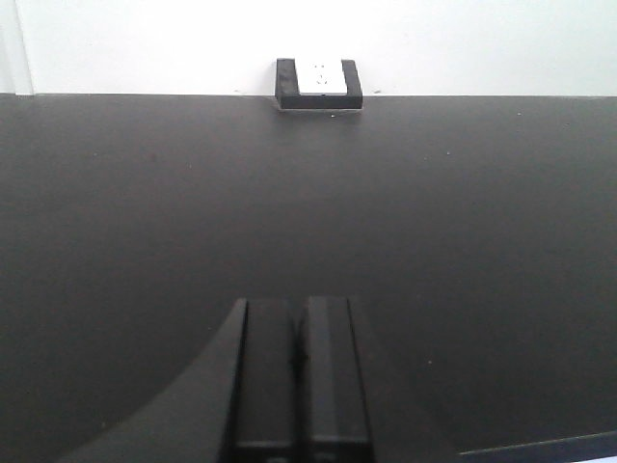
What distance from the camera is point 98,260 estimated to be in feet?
1.332

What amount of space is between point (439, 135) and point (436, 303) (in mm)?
420

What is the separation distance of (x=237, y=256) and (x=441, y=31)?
26.65 inches

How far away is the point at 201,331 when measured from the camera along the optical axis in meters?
0.337

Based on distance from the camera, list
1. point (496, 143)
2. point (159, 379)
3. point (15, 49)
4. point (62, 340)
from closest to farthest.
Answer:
point (159, 379), point (62, 340), point (496, 143), point (15, 49)

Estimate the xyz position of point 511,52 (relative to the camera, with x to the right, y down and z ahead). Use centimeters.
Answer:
(41.3, -31.0, 93.1)

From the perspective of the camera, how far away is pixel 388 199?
537mm

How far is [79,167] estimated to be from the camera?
0.572 m

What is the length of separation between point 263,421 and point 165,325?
0.916 ft

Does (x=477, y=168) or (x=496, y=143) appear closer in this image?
(x=477, y=168)

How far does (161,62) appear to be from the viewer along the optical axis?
832mm

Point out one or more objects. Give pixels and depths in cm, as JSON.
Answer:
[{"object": "tabletop", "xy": [145, 212], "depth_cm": 48.3}]

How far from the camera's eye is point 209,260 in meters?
0.415

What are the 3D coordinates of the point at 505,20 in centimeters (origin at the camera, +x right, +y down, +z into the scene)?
(38.7, -35.8, 89.6)

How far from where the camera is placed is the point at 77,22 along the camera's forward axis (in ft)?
2.560

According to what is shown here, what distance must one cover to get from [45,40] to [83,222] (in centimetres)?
48.1

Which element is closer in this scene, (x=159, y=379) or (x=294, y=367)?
(x=294, y=367)

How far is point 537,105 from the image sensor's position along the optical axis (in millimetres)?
924
